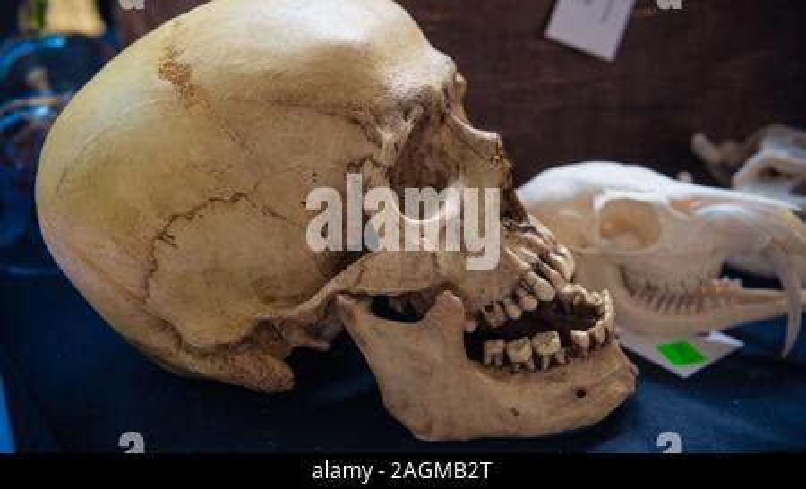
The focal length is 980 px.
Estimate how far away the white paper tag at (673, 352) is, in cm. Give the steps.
Edge pixels: (619, 340), (744, 344)
Real size ≈ 5.7 cm
Size in the image = √((744 - 619)² + (344 - 340)²) = 125 px
Distance from the camera = focal length × real size / size in the image = 980 × 5.7 / 125 = 44.7 cm
